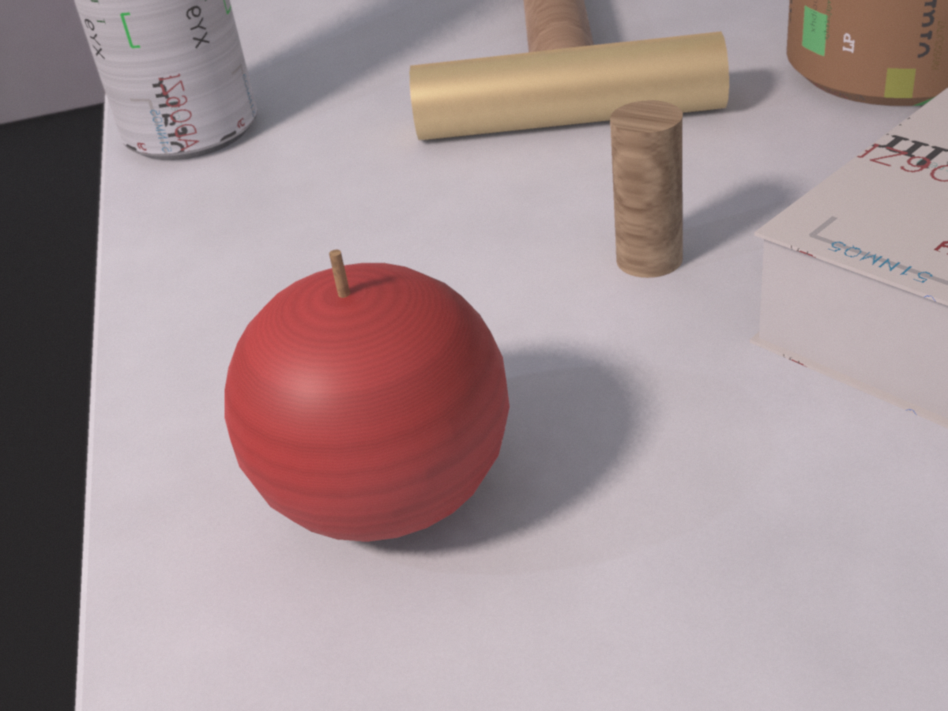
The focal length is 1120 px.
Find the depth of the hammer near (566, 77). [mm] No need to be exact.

387 mm.

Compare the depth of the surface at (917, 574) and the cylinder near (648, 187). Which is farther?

The cylinder near (648, 187).

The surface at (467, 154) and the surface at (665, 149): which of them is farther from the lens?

The surface at (467, 154).

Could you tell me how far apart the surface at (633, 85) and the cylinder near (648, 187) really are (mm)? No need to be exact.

94 mm.

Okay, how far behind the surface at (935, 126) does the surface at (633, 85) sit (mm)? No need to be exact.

81 mm.

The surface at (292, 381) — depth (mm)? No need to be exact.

220 mm.

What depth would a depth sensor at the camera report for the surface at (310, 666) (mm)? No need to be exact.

228 mm.

